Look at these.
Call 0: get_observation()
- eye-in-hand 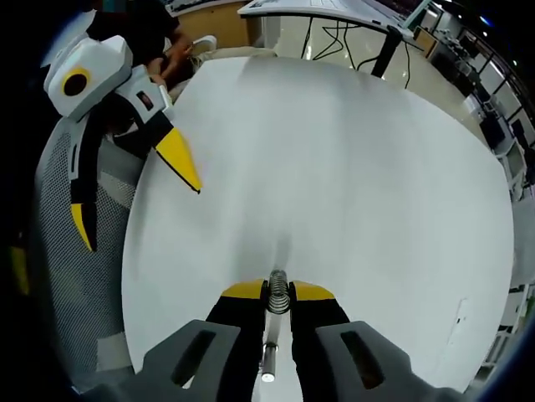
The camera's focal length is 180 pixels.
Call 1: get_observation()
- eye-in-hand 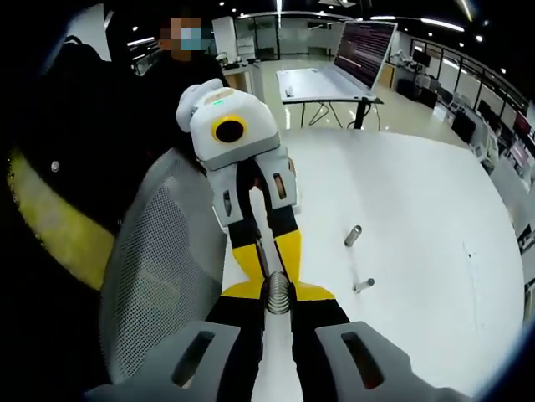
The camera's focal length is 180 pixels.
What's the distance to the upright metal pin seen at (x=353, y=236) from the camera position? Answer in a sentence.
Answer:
Looking through the camera, the upright metal pin seen at (x=353, y=236) is about 26.4 cm away.
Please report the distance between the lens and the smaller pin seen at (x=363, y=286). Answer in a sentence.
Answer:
The depth of the smaller pin seen at (x=363, y=286) is 21.7 cm.
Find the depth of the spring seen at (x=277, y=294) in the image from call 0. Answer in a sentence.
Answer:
The picture puts the spring seen at (x=277, y=294) in the image from call 0 at a depth of 9.8 cm.
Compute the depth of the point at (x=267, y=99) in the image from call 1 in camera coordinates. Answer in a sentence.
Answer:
Seen from the camera, the point at (x=267, y=99) in the image from call 1 lies at a depth of 252.6 cm.
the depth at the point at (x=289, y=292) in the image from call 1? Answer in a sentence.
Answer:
From the lens, the point at (x=289, y=292) in the image from call 1 is about 10.7 cm away.
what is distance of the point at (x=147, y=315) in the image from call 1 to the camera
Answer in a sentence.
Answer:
The point at (x=147, y=315) in the image from call 1 appears at a camera distance of 15.6 cm.
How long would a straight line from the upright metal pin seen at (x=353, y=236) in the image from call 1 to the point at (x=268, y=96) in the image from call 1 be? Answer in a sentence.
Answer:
The real-world distance between the upright metal pin seen at (x=353, y=236) in the image from call 1 and the point at (x=268, y=96) in the image from call 1 is approximately 302.5 cm.
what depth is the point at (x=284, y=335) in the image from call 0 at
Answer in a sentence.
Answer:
The camera is separated from the point at (x=284, y=335) in the image from call 0 by 15.6 cm.
